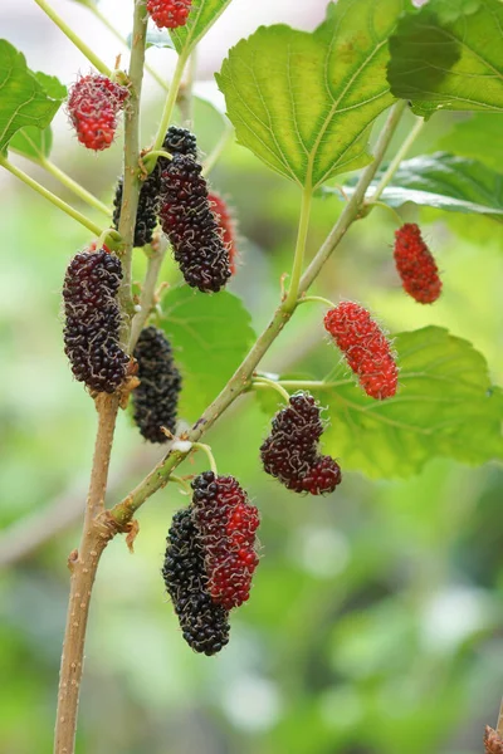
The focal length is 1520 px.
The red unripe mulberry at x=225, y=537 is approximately 1 centimeter in width.
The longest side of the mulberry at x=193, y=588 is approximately 3 centimeters.
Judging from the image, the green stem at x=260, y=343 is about 9 centimeters long.
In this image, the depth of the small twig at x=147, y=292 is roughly 30 centimeters.
